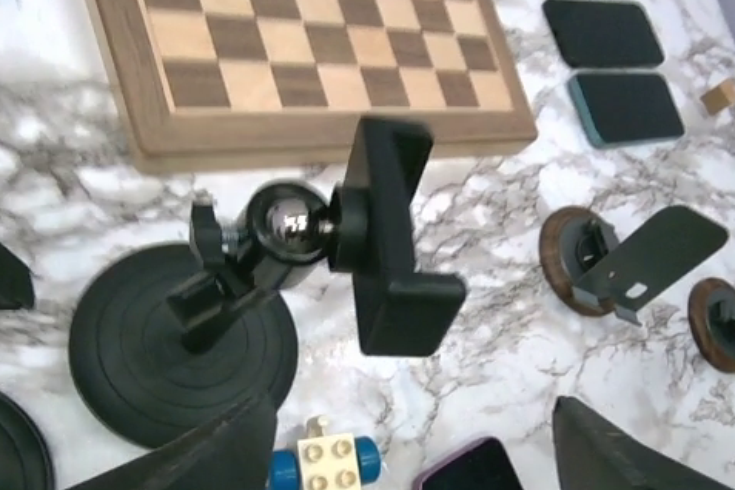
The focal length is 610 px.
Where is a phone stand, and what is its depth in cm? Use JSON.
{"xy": [600, 275], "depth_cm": 44.0}
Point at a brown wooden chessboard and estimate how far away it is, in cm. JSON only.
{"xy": [247, 62], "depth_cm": 35.2}
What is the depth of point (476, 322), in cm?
42.5
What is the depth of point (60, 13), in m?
0.328
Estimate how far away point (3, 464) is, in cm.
25.5
